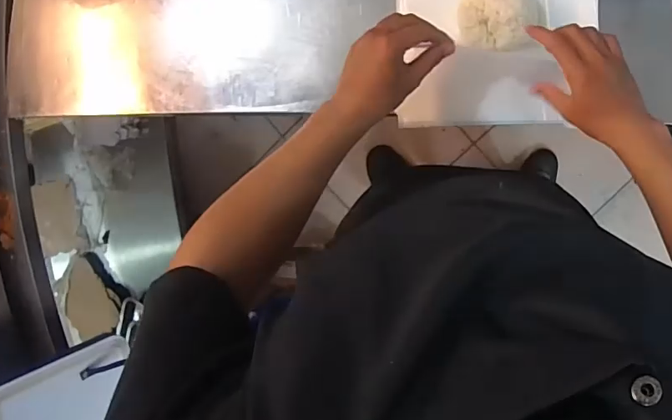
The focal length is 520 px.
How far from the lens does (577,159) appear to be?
4.637 ft

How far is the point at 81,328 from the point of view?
1660mm

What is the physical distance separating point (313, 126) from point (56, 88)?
1.754ft

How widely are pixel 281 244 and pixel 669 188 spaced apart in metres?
0.371

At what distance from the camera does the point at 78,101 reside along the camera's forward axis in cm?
73.6

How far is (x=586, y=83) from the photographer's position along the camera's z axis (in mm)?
461

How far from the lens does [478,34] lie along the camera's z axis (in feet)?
1.879

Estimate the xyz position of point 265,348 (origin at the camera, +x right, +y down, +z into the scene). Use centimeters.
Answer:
(-4.2, 7.7, 28.1)

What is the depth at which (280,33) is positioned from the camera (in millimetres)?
647

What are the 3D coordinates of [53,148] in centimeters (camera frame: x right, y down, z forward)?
(-99.3, -17.8, 156.6)

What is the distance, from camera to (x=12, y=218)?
2.643 ft

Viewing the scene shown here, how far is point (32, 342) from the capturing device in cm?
81.9

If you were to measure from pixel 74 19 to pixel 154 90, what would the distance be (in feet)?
0.691

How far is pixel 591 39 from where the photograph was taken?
1.549ft

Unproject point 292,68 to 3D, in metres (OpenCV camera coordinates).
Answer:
(-0.062, -0.181, 0.655)
